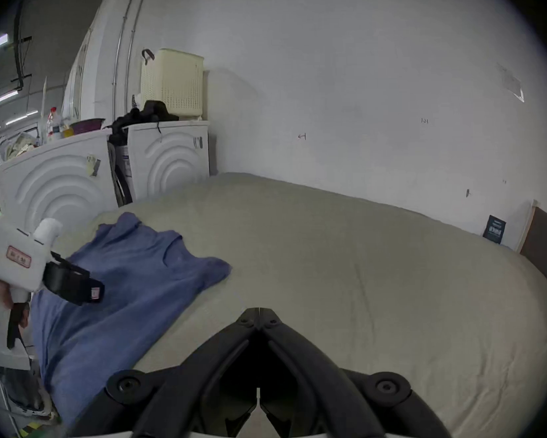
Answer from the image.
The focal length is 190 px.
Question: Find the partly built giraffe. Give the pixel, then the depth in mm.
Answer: I'd need a view that shows the partly built giraffe, and this one doesn't.

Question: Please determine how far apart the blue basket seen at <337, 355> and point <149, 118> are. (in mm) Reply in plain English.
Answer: The camera can't see the blue basket from here.

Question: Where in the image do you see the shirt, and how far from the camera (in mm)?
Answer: <122, 281>, 273mm

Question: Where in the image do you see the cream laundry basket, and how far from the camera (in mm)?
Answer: <173, 82>, 817mm

